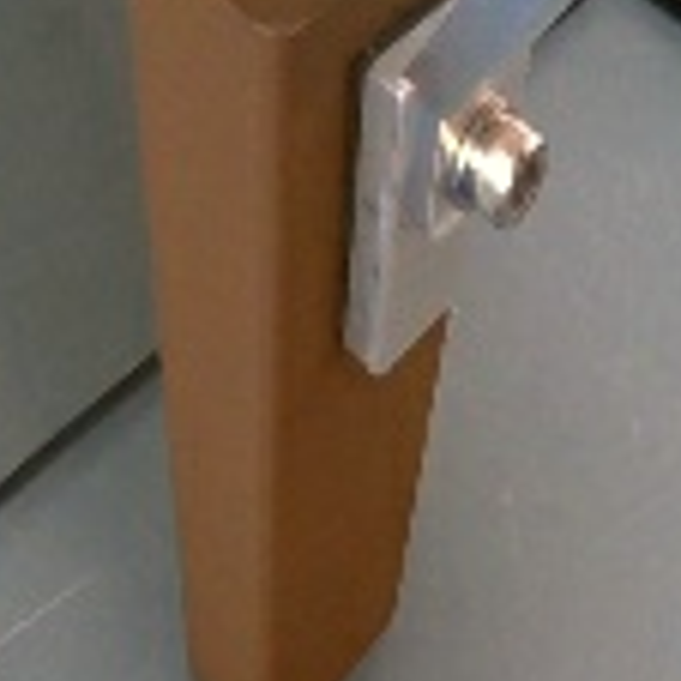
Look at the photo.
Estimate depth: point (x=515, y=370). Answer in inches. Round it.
11 in.
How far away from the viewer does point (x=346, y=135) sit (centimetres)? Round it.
Roughly 13 cm from the viewpoint.
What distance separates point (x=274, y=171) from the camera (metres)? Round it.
That's 0.12 m.
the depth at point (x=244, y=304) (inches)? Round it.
About 6 in from the camera.
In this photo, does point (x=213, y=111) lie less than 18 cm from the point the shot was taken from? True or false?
True
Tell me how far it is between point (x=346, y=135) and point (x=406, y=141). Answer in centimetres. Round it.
approx 1 cm
